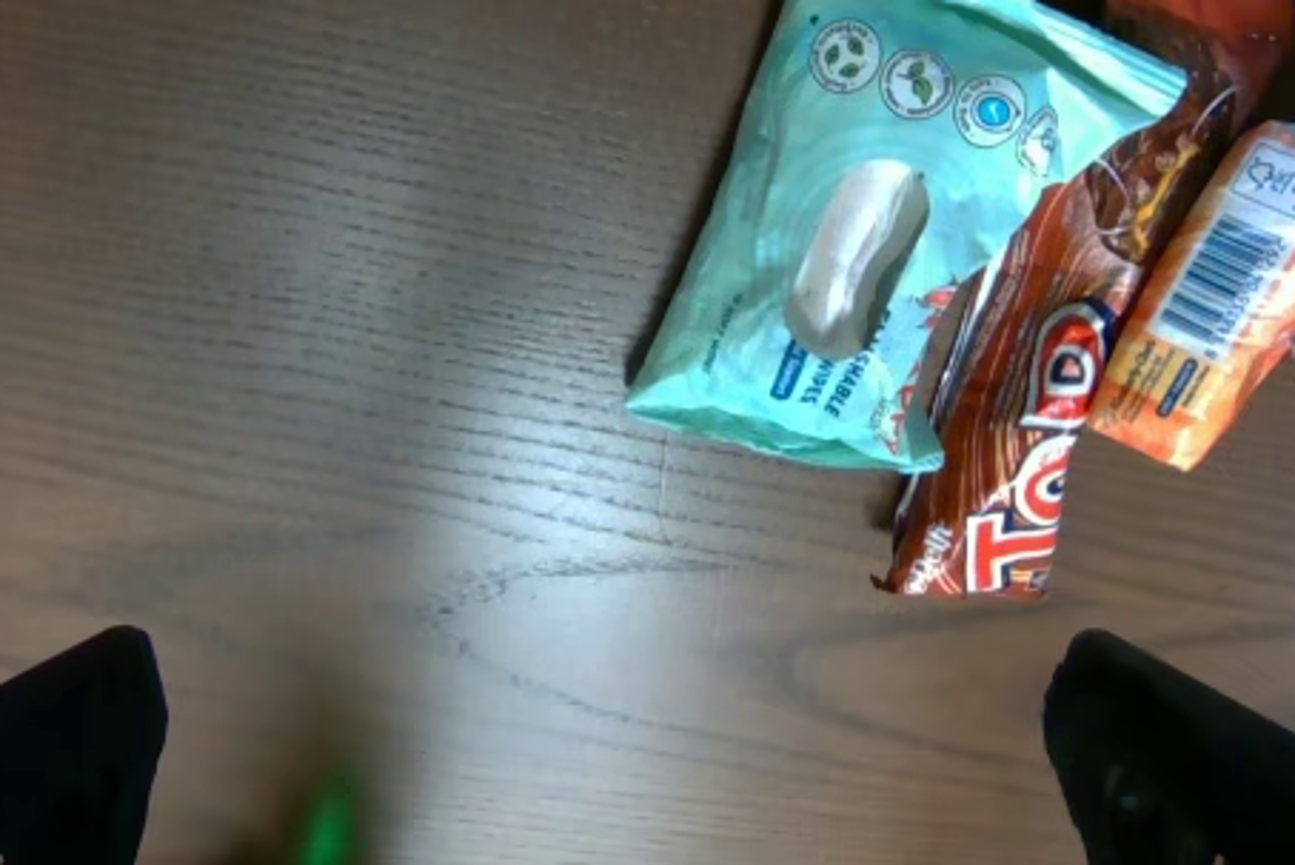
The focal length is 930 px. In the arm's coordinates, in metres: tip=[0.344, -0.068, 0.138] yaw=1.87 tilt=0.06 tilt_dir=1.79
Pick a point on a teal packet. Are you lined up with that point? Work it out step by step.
Teal packet: at (942, 95)
Spot straight below the gripper: (562, 221)
Error right in the picture ~ 0.073 m
Error up in the picture ~ 0.038 m
Picture right, in the arm's axes = (cos(yaw), sin(yaw)) = (cos(1.87), sin(1.87)) = (-0.295, 0.956)
Picture up, in the arm's axes = (-sin(yaw), cos(yaw)) = (-0.956, -0.295)
Move = error right * picture right + error up * picture up = 0.073 * (-0.295, 0.956) + 0.038 * (-0.956, -0.295) = (-0.058, 0.059) m
Target = tip + move = (0.344, -0.068) + (-0.058, 0.059) = (0.286, -0.009) m
Distance to move = sqrt((-0.058)**2 + 0.059**2) = 0.083 m
Lined up (within 0.02 m)? 0.083 >= 0.02, so no
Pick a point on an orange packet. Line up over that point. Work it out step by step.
Orange packet: at (1270, 235)
Spot straight below the gripper: (562, 221)
Error right in the picture ~ 0.153 m
Error up in the picture ~ 0.008 m
Picture right, in the arm's axes = (cos(yaw), sin(yaw)) = (cos(1.87), sin(1.87)) = (-0.295, 0.956)
Picture up, in the arm's axes = (-sin(yaw), cos(yaw)) = (-0.956, -0.295)
Move = error right * picture right + error up * picture up = 0.153 * (-0.295, 0.956) + 0.008 * (-0.956, -0.295) = (-0.053, 0.144) m
Target = tip + move = (0.344, -0.068) + (-0.053, 0.144) = (0.291, 0.076) m
Distance to move = sqrt((-0.053)**2 + 0.144**2) = 0.153 m
Lined up before moving (within 0.02 m)? 0.153 >= 0.02, so no
